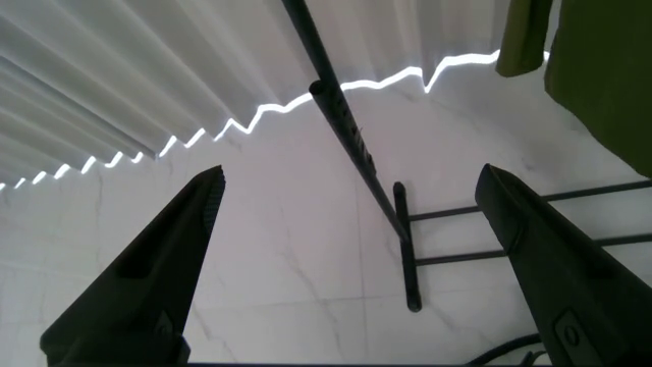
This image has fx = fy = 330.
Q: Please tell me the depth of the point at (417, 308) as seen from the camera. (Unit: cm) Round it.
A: About 95 cm.
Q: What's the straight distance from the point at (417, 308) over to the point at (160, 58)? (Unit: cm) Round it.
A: About 119 cm.
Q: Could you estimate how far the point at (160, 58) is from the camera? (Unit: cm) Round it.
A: About 117 cm.
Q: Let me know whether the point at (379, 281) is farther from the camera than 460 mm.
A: Yes.
